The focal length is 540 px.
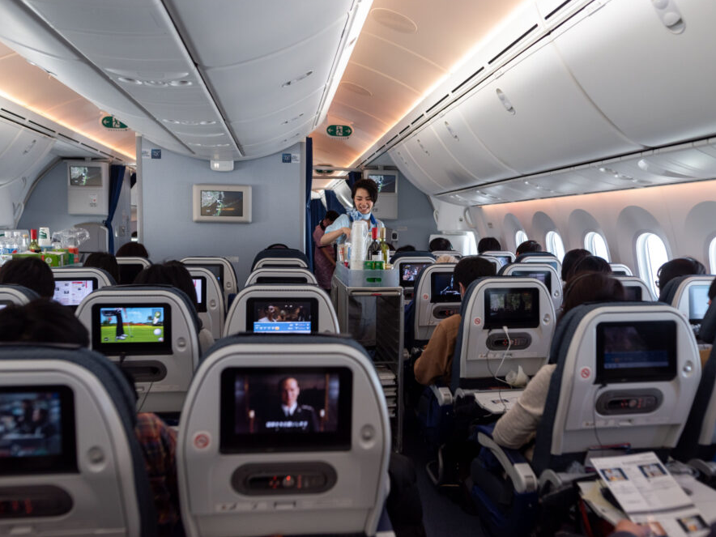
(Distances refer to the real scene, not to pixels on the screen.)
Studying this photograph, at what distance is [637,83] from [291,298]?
328 centimetres

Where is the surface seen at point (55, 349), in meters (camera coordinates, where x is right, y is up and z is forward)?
(-0.90, -0.24, 1.63)

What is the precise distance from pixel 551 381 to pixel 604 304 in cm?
44

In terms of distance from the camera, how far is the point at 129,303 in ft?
10.7

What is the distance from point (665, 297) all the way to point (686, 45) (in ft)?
7.00

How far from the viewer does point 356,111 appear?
12.5 metres

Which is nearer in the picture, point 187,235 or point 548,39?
point 548,39

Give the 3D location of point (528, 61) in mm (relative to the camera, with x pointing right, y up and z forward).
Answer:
(1716, 2077, 5428)

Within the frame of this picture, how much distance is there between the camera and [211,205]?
392 inches

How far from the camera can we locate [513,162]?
808cm

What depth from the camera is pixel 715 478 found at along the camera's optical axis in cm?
254

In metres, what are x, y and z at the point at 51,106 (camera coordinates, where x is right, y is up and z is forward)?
(-5.91, 3.12, 10.58)

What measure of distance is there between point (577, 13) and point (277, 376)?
156 inches

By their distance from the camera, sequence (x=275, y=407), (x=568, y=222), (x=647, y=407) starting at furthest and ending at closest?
(x=568, y=222) > (x=647, y=407) > (x=275, y=407)

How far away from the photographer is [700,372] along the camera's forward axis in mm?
2565

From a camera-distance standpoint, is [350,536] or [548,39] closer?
[350,536]

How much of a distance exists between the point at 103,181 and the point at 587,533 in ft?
52.8

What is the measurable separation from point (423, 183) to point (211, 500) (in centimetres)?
1276

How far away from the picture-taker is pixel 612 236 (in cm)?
908

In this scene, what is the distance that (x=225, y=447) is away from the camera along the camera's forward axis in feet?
5.90

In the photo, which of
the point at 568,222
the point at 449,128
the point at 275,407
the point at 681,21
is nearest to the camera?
the point at 275,407

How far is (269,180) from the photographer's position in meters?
10.2

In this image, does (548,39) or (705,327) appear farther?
(548,39)
